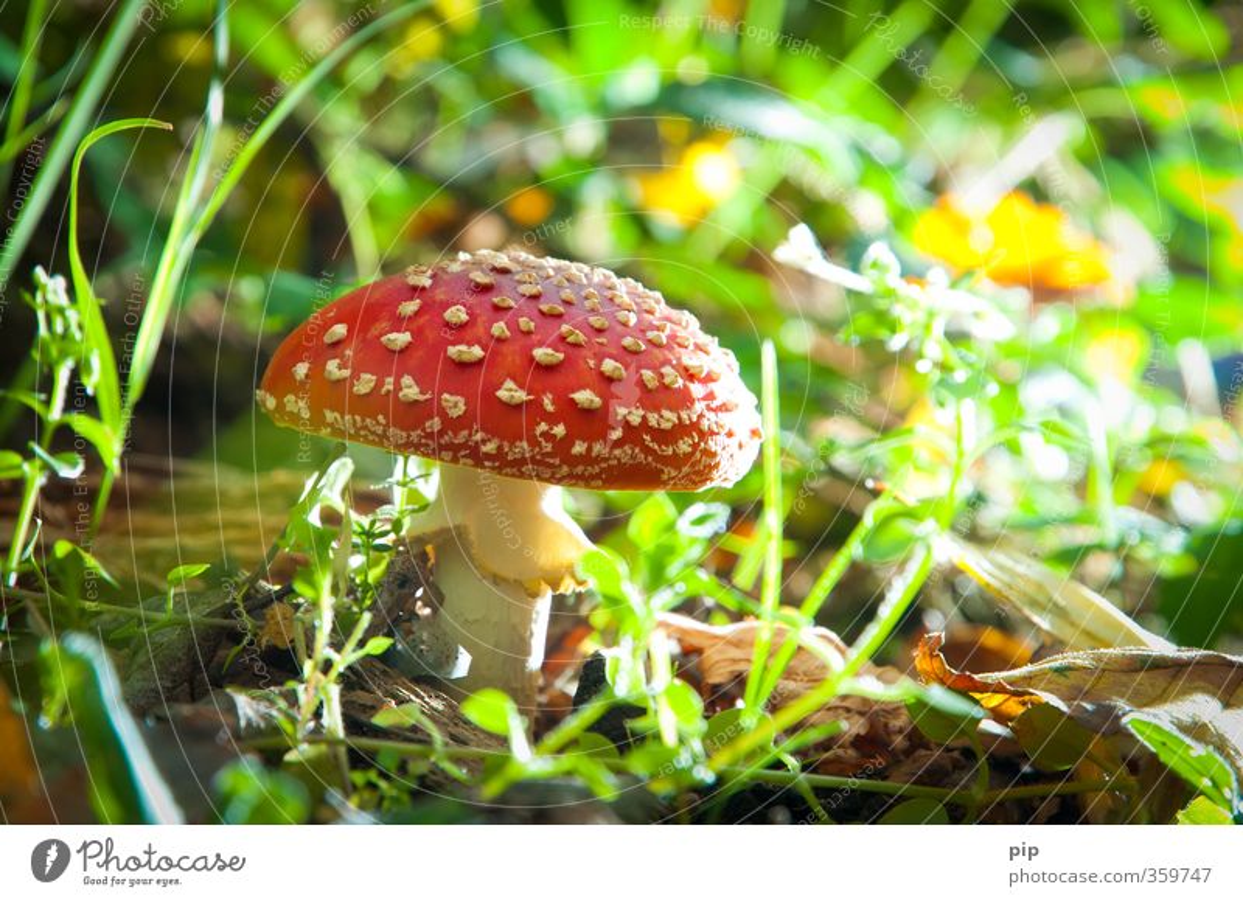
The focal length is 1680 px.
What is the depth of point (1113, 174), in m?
0.468
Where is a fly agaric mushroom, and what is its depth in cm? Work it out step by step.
Location: (515, 420)
Edges: (268, 373), (748, 466)
Size in pixels = sqrt((748 - 268)^2 + (466 - 373)^2) = 489 px
Actual size: about 8.6 cm
Distance = focal length * actual size / size in pixels = 1680 * 8.6 / 489 = 29.5 cm
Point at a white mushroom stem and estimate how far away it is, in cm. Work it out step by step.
Location: (497, 573)
Edges: (491, 474), (529, 713)
Size in pixels = sqrt((529 - 491)^2 + (713 - 474)^2) = 242 px
Actual size: about 4.7 cm
Distance = focal length * actual size / size in pixels = 1680 * 4.7 / 242 = 32.6 cm
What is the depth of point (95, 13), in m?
0.325
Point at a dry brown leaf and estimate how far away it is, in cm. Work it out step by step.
Location: (802, 673)
Edges: (662, 614), (911, 751)
Size in pixels = sqrt((911 - 662)^2 + (751 - 614)^2) = 284 px
Actual size: about 5.4 cm
Distance = focal length * actual size / size in pixels = 1680 * 5.4 / 284 = 31.9 cm
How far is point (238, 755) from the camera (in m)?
0.267
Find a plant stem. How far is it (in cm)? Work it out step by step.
Location: (769, 530)
Edges: (757, 713), (772, 344)
Size in pixels = sqrt((772 - 757)^2 + (713 - 344)^2) = 369 px
Actual size: about 6.6 cm
Distance = focal length * actual size / size in pixels = 1680 * 6.6 / 369 = 30.0 cm
